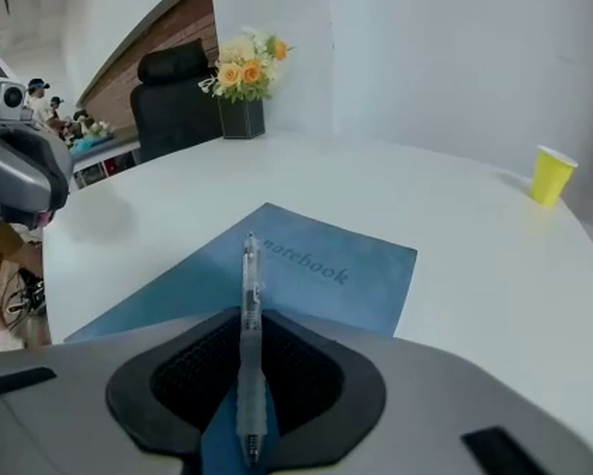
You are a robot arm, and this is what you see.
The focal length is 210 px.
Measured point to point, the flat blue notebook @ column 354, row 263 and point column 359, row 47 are sixty-three centimetres apart.
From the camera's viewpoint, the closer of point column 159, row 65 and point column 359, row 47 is point column 359, row 47.
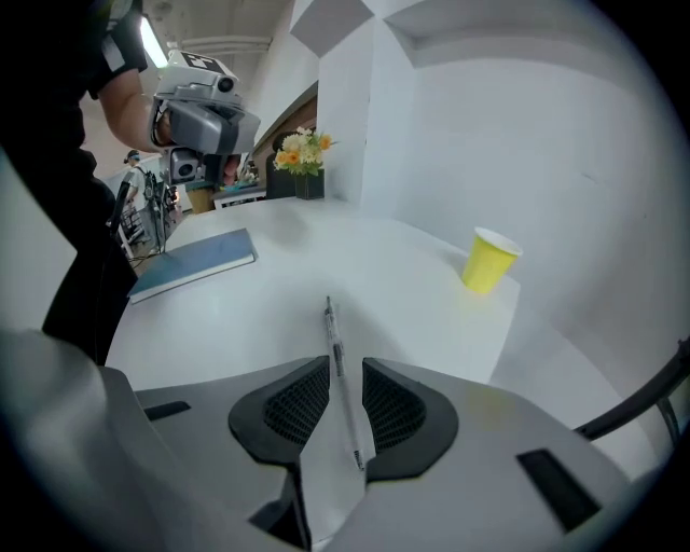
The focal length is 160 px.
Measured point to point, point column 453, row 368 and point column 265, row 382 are fourteen centimetres apart.
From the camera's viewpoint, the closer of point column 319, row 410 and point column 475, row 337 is point column 319, row 410.
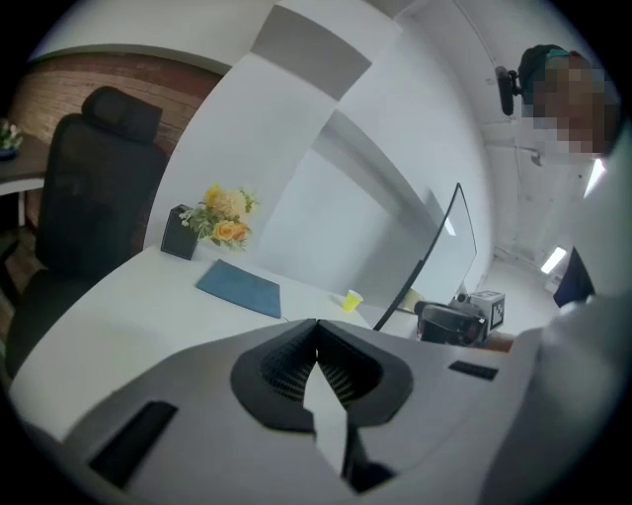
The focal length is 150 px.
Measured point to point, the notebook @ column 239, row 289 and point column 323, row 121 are sixty-three centimetres apart.
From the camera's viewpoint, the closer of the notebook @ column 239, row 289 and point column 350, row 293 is the notebook @ column 239, row 289.
